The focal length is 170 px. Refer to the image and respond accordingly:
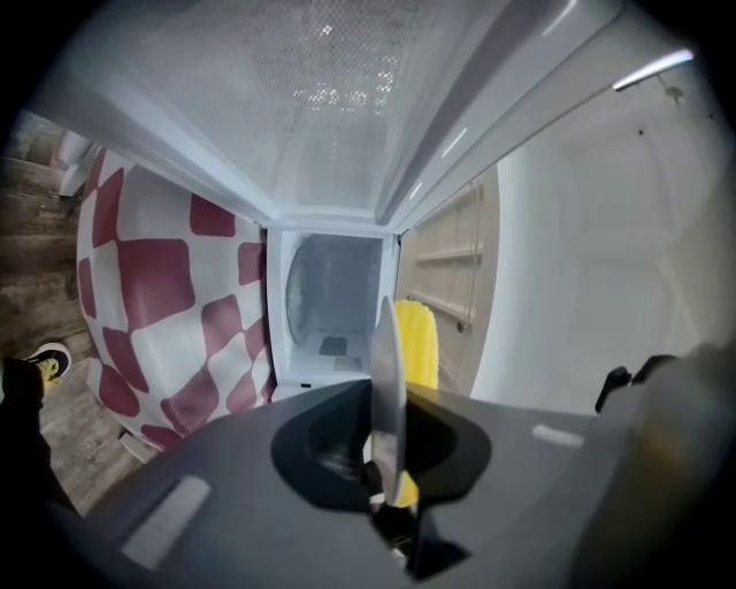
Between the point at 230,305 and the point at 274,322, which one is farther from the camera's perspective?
the point at 274,322

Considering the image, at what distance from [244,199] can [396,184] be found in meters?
0.164

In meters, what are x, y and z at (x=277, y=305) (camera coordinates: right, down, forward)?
(-0.171, 0.021, 0.297)

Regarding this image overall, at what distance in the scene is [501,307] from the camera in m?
1.361

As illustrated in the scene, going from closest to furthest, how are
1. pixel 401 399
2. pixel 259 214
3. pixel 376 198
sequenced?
1. pixel 401 399
2. pixel 376 198
3. pixel 259 214

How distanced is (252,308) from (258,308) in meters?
0.021

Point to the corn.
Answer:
(418,339)

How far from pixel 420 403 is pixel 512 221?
1.852 meters

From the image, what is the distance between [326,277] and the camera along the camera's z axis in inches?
21.79

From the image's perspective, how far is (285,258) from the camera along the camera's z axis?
0.296 metres

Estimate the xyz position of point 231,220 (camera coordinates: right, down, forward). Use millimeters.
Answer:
(-188, -101, 188)

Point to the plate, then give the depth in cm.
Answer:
[385,369], 9.4 cm

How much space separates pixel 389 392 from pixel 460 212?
4.595 metres

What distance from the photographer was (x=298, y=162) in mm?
110

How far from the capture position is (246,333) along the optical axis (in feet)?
0.815

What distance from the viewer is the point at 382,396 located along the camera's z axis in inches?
3.62

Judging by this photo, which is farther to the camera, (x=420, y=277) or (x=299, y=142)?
(x=420, y=277)

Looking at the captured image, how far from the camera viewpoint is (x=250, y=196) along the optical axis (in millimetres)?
152

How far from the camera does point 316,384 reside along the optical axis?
0.335 m
